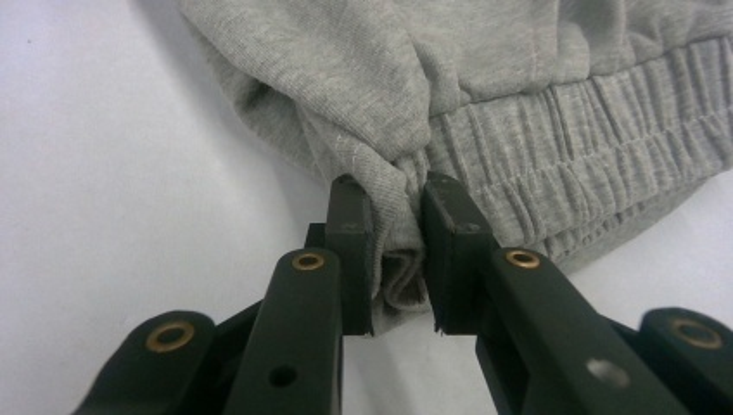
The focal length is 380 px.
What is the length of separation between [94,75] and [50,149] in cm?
3.1

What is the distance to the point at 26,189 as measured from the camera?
4.53 inches

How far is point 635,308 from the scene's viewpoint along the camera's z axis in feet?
0.44

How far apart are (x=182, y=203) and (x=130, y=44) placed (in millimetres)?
68

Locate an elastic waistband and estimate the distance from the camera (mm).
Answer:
(586,147), 108 mm

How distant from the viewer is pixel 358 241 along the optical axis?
2.86 inches

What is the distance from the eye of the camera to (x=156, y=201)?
12.0 centimetres

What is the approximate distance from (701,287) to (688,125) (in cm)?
6.9

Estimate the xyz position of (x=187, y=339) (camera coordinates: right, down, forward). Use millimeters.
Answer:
(-27, 20, 56)

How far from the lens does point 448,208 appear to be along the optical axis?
78 millimetres

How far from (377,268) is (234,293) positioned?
0.167ft

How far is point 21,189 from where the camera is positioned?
0.12 meters

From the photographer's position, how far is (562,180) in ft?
0.34

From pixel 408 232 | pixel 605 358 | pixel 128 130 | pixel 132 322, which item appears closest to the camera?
pixel 605 358

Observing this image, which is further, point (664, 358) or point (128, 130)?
point (128, 130)

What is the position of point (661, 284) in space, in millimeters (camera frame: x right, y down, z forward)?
(110, 29, 139)

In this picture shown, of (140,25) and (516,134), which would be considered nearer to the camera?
(516,134)

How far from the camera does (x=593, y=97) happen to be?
0.367ft
